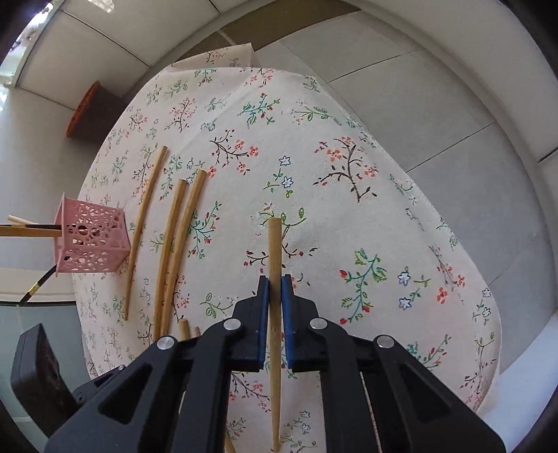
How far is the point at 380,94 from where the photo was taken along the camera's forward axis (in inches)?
15.38

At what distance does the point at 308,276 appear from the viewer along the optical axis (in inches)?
5.97

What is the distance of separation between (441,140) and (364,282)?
42.8 centimetres

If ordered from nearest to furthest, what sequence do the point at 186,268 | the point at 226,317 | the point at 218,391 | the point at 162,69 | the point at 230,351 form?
the point at 218,391 < the point at 230,351 < the point at 226,317 < the point at 186,268 < the point at 162,69

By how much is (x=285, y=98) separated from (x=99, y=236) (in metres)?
0.258

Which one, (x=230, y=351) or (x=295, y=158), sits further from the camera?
(x=295, y=158)

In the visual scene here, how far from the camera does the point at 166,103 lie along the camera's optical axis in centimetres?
24.2

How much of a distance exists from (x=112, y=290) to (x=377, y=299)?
0.341 meters

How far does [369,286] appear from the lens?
0.444ft

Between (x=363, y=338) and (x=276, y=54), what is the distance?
74.3cm

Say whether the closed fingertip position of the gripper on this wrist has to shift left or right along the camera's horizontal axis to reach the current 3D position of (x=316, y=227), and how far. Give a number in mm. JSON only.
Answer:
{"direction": "right", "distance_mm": 28}

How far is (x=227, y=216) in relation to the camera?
18.2 cm

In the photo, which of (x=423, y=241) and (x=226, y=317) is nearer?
(x=423, y=241)

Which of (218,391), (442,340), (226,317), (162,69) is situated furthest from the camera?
(162,69)

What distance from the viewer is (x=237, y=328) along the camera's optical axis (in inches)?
2.84

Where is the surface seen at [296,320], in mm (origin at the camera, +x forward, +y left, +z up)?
(79, -8, -35)

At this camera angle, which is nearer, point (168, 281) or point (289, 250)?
point (289, 250)

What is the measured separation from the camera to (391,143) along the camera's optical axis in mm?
377

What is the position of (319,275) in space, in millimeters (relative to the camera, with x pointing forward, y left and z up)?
(149, -31, -32)

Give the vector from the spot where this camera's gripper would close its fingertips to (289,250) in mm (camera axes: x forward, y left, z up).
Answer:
(29, -10, 22)

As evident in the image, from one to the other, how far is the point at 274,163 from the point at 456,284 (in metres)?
0.186

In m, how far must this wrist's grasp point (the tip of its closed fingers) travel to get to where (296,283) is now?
0.029

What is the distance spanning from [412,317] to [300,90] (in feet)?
0.716

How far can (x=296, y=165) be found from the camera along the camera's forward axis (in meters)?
0.164

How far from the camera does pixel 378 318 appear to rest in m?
0.130

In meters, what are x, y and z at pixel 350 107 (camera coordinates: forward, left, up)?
(0.416, -0.173, 0.284)

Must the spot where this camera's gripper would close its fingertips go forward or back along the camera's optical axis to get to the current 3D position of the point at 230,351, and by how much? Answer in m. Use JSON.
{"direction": "back", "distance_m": 0.064}
